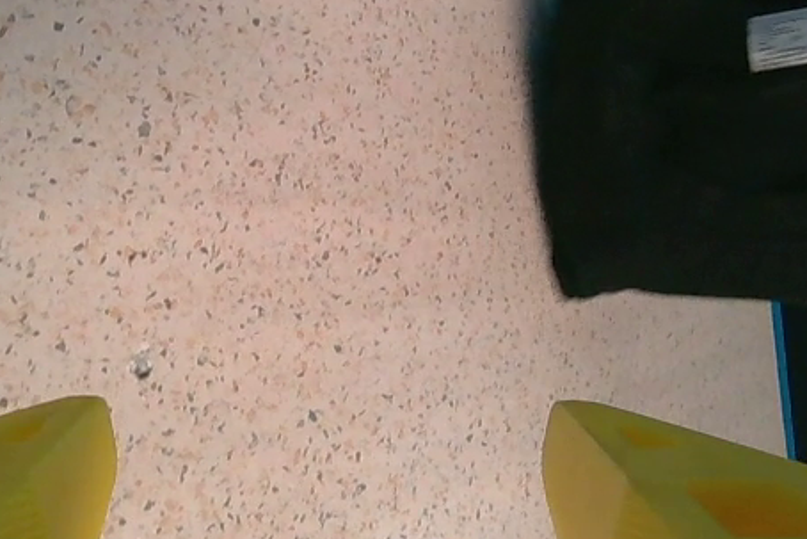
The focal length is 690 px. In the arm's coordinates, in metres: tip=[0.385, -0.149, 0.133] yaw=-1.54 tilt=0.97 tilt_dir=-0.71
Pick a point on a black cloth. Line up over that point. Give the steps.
Black cloth: pixel (699, 173)
Spot straight below the gripper: (4, 373)
Offset right in the picture ≈ 0.288 m
Offset up in the picture ≈ 0.081 m
Picture right, in the arm's axes = (cos(yaw), sin(yaw)) = (cos(-1.54), sin(-1.54)) = (0.031, -1.000)
Picture up, in the arm's axes = (-sin(yaw), cos(yaw)) = (1.000, 0.031)
Move = offset right × picture right + offset up × picture up = 0.288 × (0.031, -1.000) + 0.081 × (1.000, 0.031) = (0.090, -0.285) m
Target = tip + move = (0.385, -0.149) + (0.090, -0.285) = (0.475, -0.434) m
Length of the move = √(0.090² + (-0.285)²) = 0.299 m
Lined up before the move (within 0.02 m)? 0.299 ≥ 0.02, so no
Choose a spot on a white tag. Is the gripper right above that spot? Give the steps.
White tag: pixel (786, 40)
Spot straight below the gripper: (4, 373)
Offset right in the picture ≈ 0.283 m
Offset up in the picture ≈ 0.135 m
Picture right, in the arm's axes = (cos(yaw), sin(yaw)) = (cos(-1.54), sin(-1.54)) = (0.031, -1.000)
Picture up, in the arm's axes = (-sin(yaw), cos(yaw)) = (1.000, 0.031)
Move = offset right × picture right + offset up × picture up = 0.283 × (0.031, -1.000) + 0.135 × (1.000, 0.031) = (0.144, -0.279) m
Target = tip + move = (0.385, -0.149) + (0.144, -0.279) = (0.529, -0.428) m
Length of the move = √(0.144² + (-0.279)²) = 0.314 m
Lined up (within 0.02 m)? 0.314 ≥ 0.02, so no
